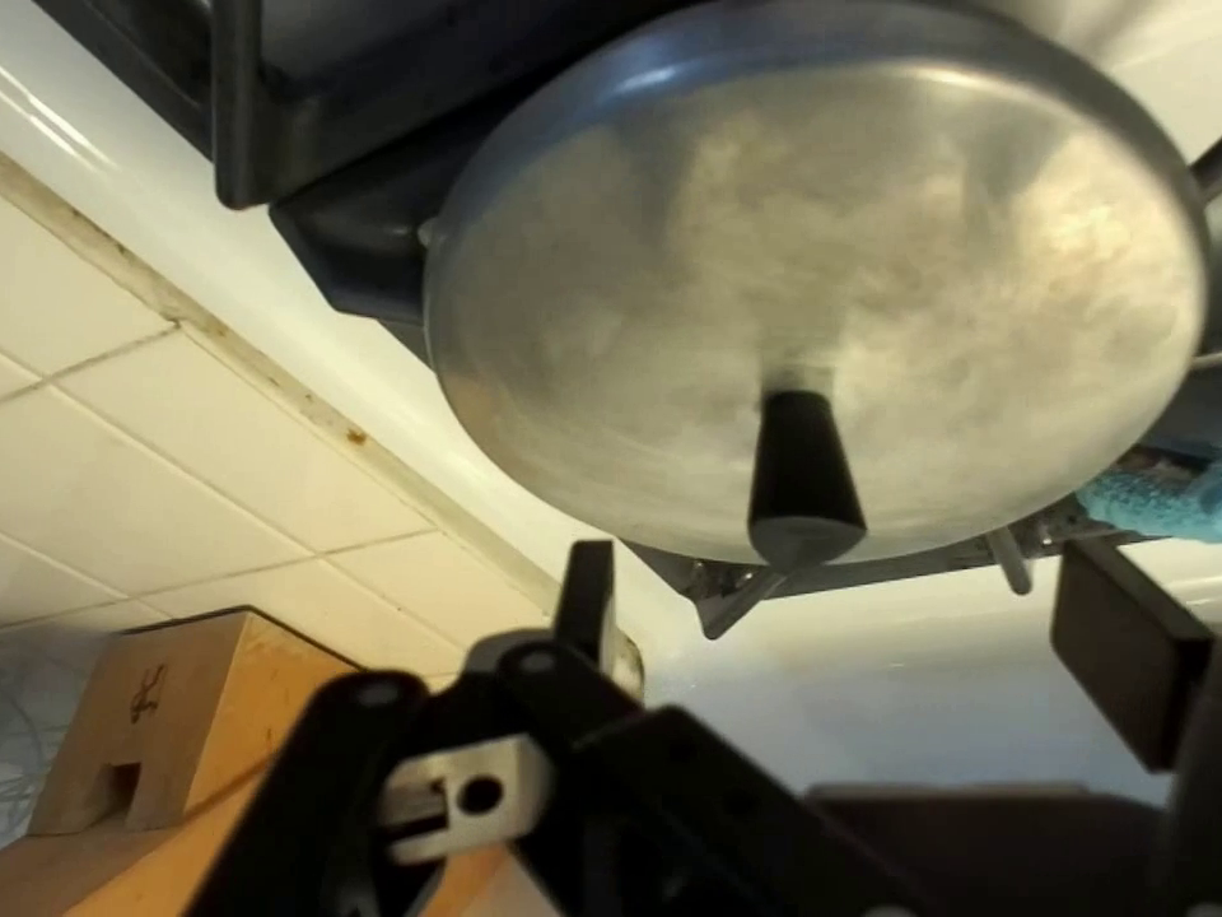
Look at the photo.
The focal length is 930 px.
**Going by the photo, to move the round metal lid to where the wooden block seen at (167, 726) is, would you go right or left?
[A] right
[B] left**
B

**Up or down: where is the round metal lid in the image relative to the wooden block seen at (167, 726)?
[A] down
[B] up**
B

**Is it left or right that the tapered black knob needs to move in order to be horizontally centred in the image?
[A] left
[B] right**
A

